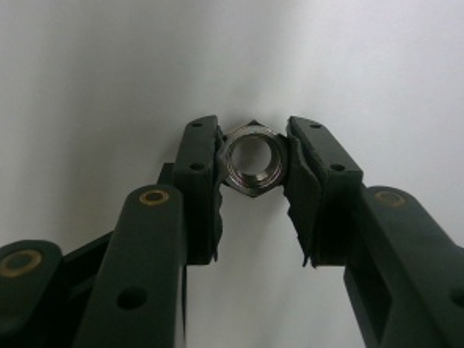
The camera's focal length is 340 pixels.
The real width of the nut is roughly 1.9 cm.
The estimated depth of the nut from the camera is 9.7 cm.
